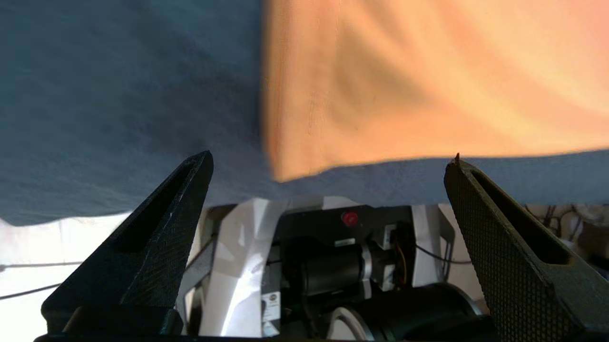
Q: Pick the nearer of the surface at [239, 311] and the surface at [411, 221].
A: The surface at [239, 311]
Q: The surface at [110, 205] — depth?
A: Approx. 15.3 cm
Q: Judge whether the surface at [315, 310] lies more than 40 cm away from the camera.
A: Yes
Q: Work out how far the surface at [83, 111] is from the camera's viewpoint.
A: Approx. 10.8 cm
